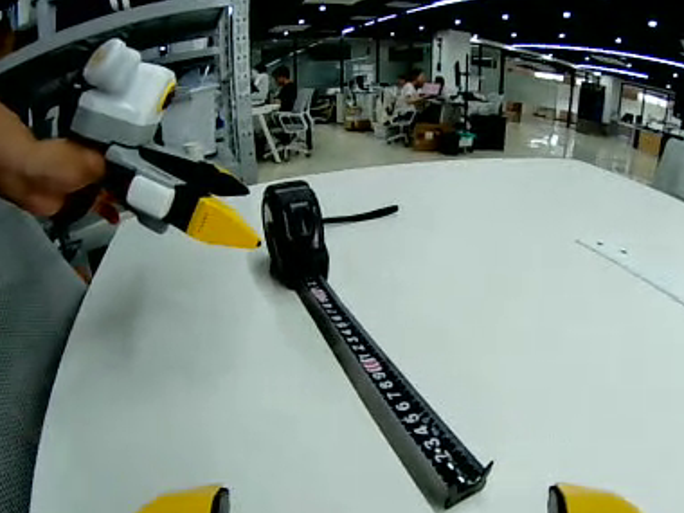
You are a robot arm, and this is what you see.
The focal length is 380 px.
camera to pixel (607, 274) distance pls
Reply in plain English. The depth is 34.3 cm.
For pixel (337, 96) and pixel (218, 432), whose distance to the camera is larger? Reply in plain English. Pixel (337, 96), I'd say.
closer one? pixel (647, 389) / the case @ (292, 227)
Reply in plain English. Pixel (647, 389) is closer.
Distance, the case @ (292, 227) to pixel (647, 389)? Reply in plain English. Looks like 31.2 cm.
